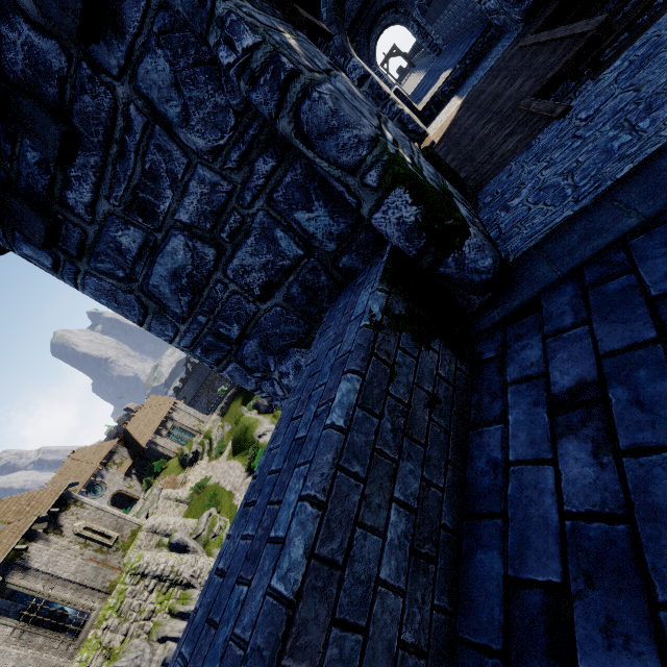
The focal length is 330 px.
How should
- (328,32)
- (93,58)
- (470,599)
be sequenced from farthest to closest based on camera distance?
1. (328,32)
2. (93,58)
3. (470,599)

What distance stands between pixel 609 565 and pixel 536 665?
1.71 ft

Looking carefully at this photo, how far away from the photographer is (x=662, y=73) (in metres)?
2.78

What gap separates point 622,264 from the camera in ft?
6.99

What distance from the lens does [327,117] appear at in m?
2.34

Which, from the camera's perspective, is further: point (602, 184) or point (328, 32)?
point (328, 32)

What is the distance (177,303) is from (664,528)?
414cm

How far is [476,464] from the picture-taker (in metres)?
2.16

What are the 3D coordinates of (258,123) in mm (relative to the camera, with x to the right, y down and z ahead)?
(-582, -1641, 2605)

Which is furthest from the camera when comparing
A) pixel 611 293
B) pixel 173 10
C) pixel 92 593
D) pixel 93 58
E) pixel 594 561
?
pixel 92 593

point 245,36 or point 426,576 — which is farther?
point 245,36

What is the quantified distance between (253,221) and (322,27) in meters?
2.74

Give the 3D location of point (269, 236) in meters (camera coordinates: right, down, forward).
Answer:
(-0.61, -0.92, 3.16)

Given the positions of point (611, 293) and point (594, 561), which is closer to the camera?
point (594, 561)

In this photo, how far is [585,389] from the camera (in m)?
1.89

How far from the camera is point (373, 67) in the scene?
17.7 m

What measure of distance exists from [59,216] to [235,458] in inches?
1237

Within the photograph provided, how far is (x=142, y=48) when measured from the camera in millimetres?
2422

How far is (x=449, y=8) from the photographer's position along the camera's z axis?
1157cm

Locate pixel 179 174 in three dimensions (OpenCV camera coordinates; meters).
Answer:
(-1.35, -1.40, 2.93)

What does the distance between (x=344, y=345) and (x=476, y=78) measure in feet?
32.7

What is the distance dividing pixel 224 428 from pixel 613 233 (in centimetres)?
4352

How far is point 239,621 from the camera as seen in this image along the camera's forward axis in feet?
4.80
